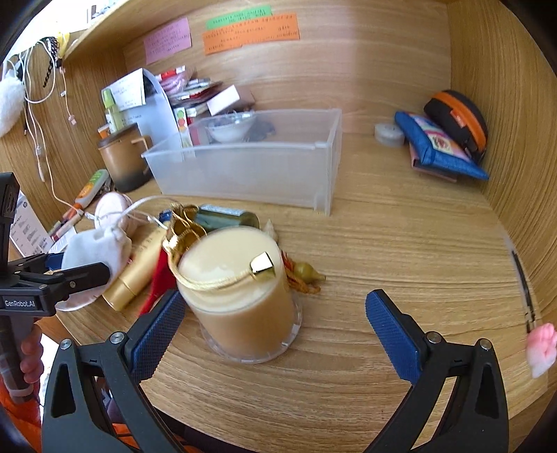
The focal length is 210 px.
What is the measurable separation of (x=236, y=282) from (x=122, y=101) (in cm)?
45.9

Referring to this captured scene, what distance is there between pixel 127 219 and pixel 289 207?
0.187 m

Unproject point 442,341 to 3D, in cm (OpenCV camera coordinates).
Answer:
(6.2, 4.1, 5.4)

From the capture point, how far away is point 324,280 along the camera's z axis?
16.3cm

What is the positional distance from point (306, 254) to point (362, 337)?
87mm

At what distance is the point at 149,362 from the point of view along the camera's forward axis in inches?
2.36

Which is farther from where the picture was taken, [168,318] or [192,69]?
[192,69]

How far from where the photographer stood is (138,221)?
23.3 cm

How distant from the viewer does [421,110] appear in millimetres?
315

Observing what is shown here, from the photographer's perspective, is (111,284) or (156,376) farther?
(111,284)

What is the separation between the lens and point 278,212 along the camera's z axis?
9.15 inches

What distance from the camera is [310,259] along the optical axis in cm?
18.1

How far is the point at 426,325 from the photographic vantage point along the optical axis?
0.385 feet

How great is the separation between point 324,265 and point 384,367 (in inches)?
3.77

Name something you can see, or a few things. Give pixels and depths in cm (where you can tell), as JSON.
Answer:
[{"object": "black-and-orange case", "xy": [456, 118]}, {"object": "blue pouch", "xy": [439, 146], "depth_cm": 21.3}, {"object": "tape roll", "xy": [389, 134], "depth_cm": 33.3}, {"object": "gold tube", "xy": [139, 268], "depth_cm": 15.9}, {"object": "small pink toy", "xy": [541, 345]}, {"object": "glass jar", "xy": [240, 296]}]

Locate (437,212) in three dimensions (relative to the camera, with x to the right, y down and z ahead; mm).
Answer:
(194, -23, 204)

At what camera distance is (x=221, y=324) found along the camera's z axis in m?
0.095

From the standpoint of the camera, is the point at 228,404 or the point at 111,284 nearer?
the point at 228,404
